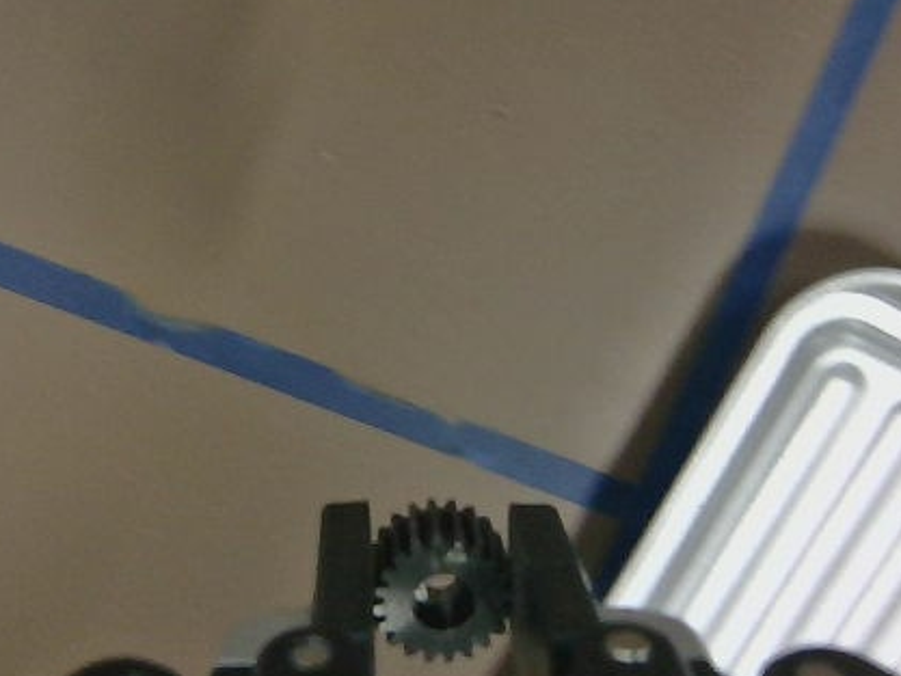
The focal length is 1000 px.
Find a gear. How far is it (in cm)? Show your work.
Position in the image: (444, 573)
Edges: (441, 508), (441, 655)
Size in pixels = 655 − 508 = 147 px
Real size ≈ 2.2 cm
Depth = focal length × real size ÷ size in pixels = 1000 × 2.2 ÷ 147 = 15.0 cm
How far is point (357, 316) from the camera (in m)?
0.231
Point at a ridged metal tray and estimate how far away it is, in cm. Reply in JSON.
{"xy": [858, 508], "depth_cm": 24.5}
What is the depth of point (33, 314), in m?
0.228
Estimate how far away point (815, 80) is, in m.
0.223
